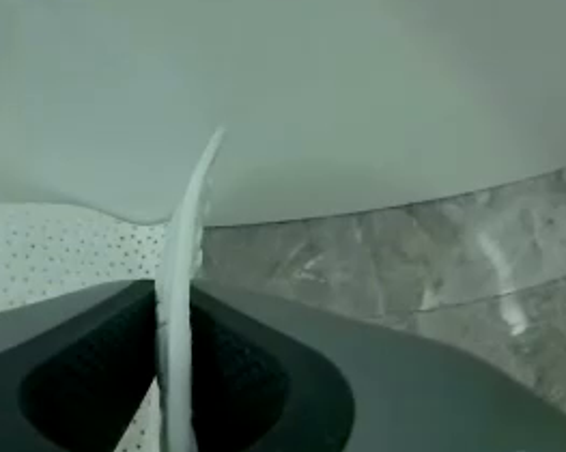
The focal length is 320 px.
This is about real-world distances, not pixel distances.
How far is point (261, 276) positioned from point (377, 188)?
152 mm

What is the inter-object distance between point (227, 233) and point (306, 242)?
9.6 centimetres

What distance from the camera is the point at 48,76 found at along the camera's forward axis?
9.23 inches

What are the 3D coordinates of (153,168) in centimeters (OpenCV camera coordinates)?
(-14.0, -5.9, 33.8)

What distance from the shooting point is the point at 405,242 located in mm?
360

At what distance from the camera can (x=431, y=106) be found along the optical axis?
11.16 inches

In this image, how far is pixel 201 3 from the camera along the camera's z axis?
0.648 feet

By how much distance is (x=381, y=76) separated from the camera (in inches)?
10.17

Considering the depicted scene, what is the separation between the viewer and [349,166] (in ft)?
1.104

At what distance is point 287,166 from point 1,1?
12.87 inches

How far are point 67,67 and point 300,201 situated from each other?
0.282 meters

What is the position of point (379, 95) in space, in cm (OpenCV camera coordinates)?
(8.7, -10.4, 27.3)

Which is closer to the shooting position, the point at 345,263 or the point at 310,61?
the point at 310,61

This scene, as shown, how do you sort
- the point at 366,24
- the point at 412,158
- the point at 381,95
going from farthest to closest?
1. the point at 412,158
2. the point at 381,95
3. the point at 366,24

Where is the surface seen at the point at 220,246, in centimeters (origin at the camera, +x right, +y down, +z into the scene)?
(-7.3, 2.6, 39.8)

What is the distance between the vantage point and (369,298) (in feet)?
1.097

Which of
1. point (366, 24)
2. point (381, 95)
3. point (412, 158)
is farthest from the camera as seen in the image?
point (412, 158)

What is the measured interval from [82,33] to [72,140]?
141 millimetres

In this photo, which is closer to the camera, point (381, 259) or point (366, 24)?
point (366, 24)

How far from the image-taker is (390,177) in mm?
350

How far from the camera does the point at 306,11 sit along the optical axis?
21.1 cm

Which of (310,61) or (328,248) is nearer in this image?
(310,61)

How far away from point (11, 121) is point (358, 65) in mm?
380
